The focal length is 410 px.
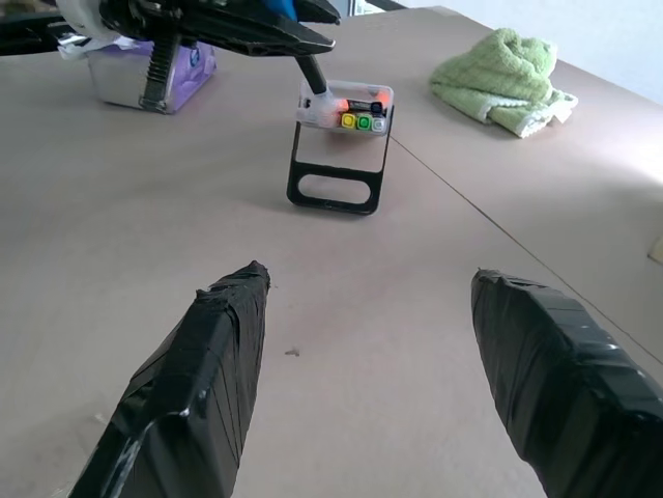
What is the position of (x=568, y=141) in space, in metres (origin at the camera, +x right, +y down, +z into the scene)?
(0.264, -0.119, 0.440)

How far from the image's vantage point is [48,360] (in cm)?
22.9

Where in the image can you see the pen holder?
[340, 146]

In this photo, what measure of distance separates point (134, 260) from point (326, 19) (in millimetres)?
217

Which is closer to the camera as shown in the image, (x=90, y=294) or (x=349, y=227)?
(x=90, y=294)

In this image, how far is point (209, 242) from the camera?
29.9 cm

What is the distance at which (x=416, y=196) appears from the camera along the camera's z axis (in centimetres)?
35.2

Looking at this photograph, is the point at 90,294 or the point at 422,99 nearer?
the point at 90,294

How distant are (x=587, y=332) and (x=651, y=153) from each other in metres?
0.493

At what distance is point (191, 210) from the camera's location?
12.66 inches

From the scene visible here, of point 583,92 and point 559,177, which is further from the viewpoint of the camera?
point 583,92

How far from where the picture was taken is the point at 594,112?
1.622ft

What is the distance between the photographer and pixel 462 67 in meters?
0.451

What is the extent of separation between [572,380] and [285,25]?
220 millimetres

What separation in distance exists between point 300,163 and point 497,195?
0.588 ft

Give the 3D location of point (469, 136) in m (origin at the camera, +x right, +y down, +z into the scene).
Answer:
(0.153, -0.122, 0.434)

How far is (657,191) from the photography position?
38.1cm

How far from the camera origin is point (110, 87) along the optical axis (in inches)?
16.21
